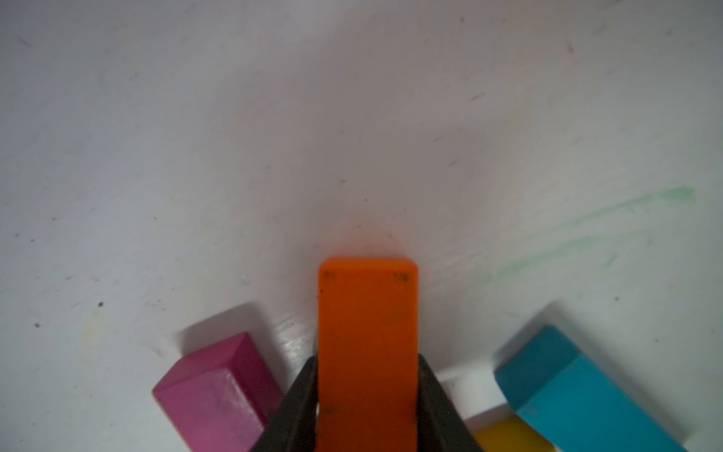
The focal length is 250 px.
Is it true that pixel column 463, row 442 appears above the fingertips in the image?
No.
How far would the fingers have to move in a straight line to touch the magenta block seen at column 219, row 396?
5 centimeters, roughly.
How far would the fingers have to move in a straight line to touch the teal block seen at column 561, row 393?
7 centimeters, roughly.
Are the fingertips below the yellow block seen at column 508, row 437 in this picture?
No.
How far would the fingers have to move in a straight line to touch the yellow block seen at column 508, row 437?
6 centimeters, roughly.
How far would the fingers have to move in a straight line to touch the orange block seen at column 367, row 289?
4 centimeters, roughly.
